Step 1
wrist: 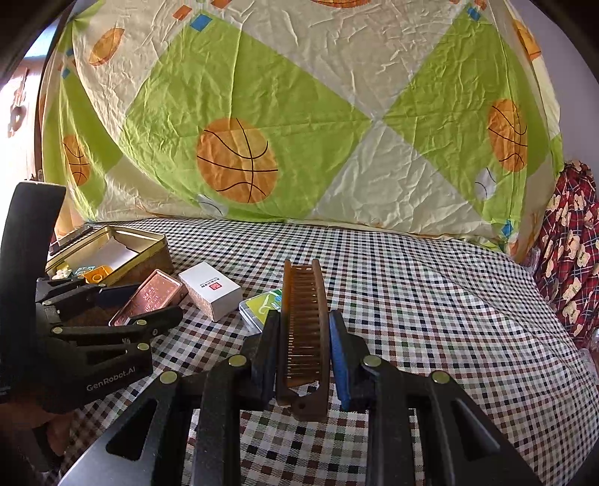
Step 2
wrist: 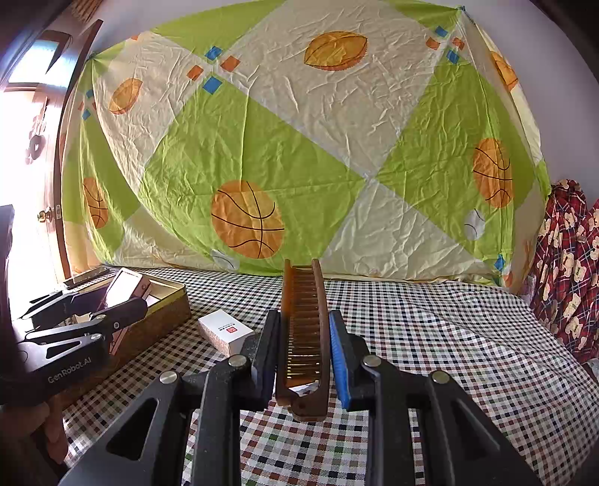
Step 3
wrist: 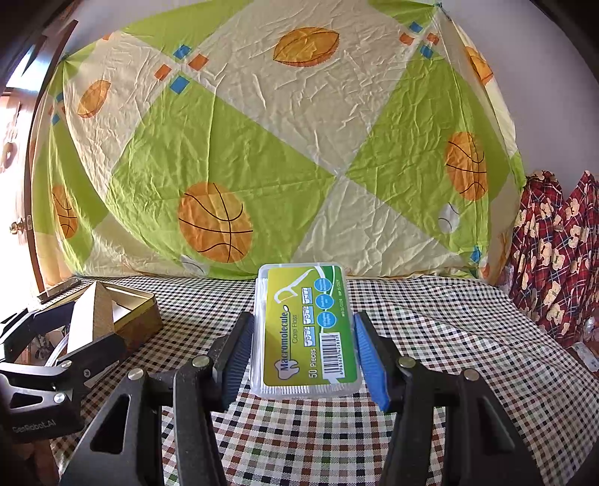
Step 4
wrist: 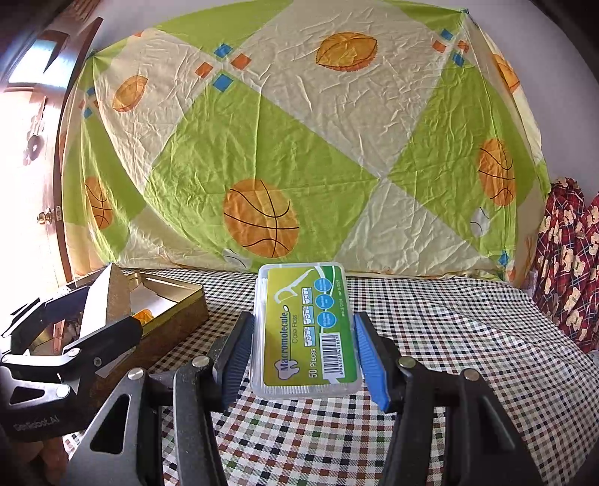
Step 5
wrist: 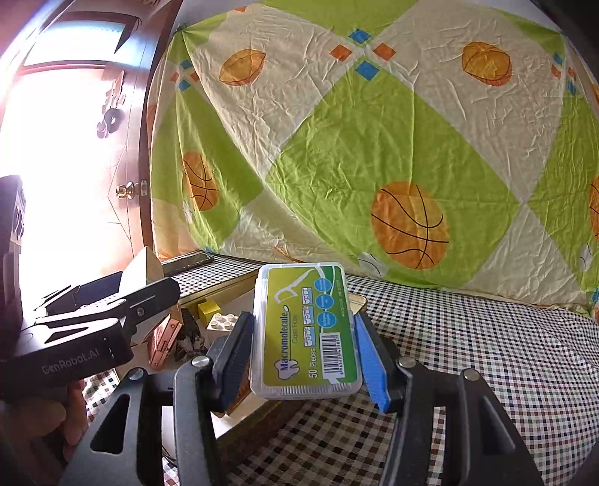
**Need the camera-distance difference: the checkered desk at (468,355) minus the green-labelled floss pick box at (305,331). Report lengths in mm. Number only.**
122

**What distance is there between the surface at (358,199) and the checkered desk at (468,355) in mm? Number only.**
321

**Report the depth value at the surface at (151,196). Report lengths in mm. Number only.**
593

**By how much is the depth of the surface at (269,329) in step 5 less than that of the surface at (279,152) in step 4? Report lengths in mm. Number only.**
293

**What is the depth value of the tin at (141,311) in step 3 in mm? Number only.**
247

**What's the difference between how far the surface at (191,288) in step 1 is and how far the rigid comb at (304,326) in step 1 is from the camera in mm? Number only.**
112

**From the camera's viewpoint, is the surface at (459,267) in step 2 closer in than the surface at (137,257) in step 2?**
yep

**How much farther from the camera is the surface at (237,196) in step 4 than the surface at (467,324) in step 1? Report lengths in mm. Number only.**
220

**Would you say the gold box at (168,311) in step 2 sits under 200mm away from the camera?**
nope

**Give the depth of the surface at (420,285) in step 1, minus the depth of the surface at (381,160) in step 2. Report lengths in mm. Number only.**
-103

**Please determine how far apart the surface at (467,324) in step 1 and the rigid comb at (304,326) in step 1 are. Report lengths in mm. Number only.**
221

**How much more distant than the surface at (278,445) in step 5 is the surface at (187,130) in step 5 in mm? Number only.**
365

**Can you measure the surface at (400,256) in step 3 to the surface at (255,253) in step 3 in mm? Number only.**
285

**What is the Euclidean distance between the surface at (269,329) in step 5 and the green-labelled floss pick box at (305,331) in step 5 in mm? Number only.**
17

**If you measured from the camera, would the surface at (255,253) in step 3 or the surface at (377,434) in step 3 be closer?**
surface at (377,434) in step 3

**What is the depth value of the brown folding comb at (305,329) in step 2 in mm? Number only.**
110

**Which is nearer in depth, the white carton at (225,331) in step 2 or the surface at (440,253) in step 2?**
white carton at (225,331) in step 2

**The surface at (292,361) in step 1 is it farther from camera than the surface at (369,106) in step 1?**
nope

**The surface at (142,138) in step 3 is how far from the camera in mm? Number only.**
346

